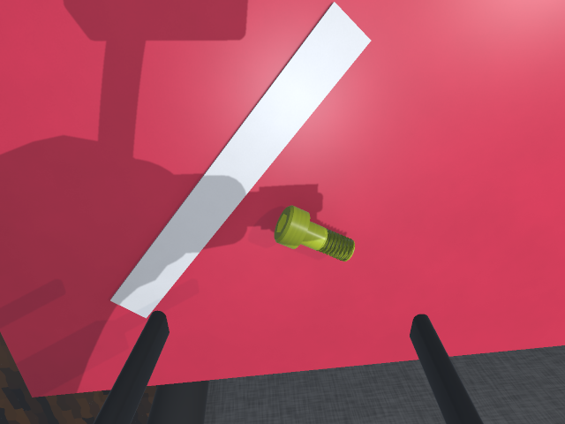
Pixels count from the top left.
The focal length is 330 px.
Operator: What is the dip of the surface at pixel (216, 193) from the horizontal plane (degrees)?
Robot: About 0 degrees.
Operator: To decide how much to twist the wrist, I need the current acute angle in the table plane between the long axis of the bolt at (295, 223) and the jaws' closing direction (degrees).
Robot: About 27 degrees.
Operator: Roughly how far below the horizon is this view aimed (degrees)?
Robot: About 65 degrees.
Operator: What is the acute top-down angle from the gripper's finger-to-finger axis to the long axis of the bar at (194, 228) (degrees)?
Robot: About 50 degrees.
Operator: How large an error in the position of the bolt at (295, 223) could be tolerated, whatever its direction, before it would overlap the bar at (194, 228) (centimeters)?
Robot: About 2.4 centimetres.
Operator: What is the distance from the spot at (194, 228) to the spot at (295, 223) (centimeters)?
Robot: About 6.5 centimetres.
